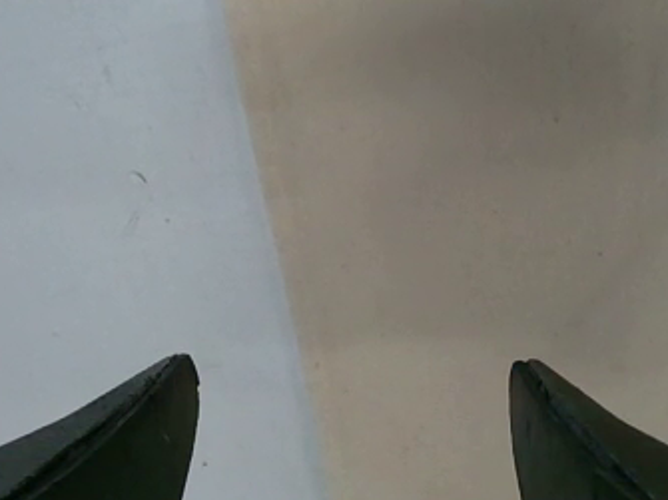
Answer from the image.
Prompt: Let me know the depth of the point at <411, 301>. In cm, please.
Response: Roughly 23.2 centimetres.

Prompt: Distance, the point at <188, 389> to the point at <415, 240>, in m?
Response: Looks like 0.095 metres.

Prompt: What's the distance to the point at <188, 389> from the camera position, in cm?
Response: About 14.7 centimetres from the camera.

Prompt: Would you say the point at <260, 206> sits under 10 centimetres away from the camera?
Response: no

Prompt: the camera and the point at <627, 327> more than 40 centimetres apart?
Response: no

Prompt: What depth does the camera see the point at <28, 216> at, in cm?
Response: I'd say 25.6 centimetres.

